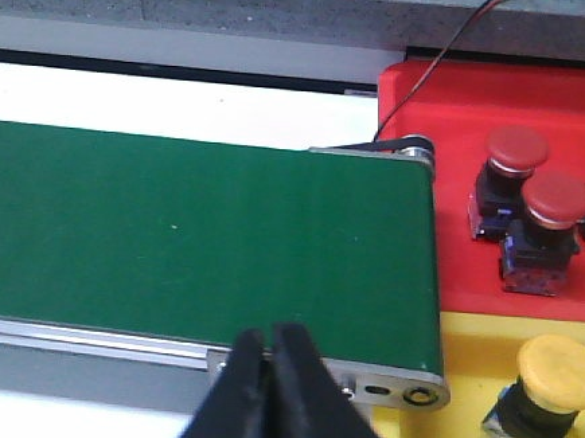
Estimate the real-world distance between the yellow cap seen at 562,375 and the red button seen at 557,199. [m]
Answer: Approximately 0.119 m.
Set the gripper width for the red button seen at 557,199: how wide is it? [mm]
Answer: I'd estimate 35 mm.
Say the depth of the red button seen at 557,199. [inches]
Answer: Depth: 14.8 in.
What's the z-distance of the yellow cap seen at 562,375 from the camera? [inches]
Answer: About 11.5 in.
